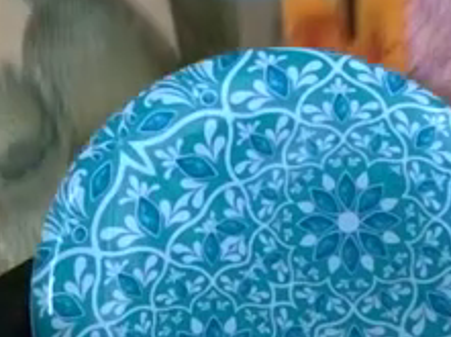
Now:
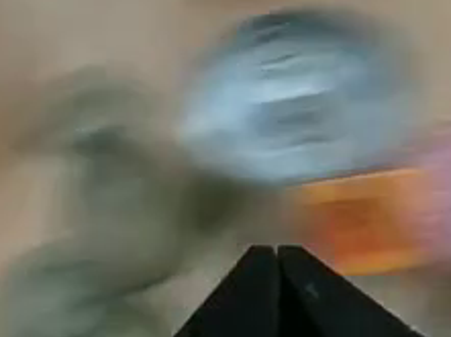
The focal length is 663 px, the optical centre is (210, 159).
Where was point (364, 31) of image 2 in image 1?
out of view
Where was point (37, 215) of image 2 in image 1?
out of view
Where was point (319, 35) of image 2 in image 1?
out of view
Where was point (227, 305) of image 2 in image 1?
on the gripper
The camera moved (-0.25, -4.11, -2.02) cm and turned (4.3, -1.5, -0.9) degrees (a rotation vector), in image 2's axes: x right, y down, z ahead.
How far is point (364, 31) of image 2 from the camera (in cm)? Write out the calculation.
Match in image 1: out of view, so can't triangulate
Depth ≈ 23.9 cm
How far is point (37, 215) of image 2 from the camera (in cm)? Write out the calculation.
Match in image 1: out of view, so can't triangulate
Depth ≈ 32.2 cm
